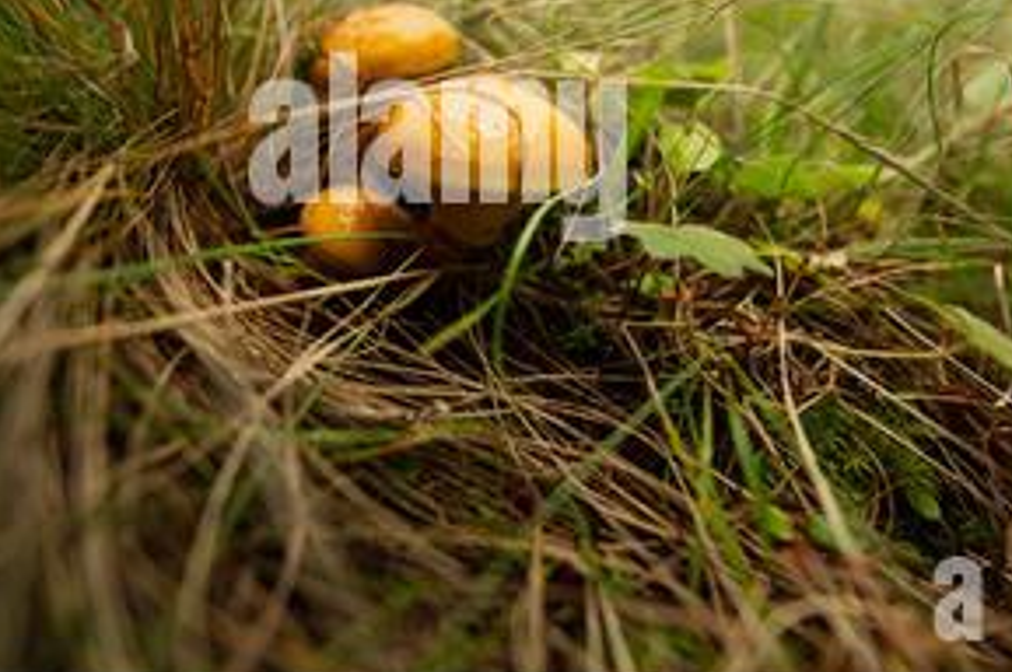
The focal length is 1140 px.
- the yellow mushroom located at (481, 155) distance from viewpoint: 30.8 cm
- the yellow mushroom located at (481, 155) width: 5.9 cm
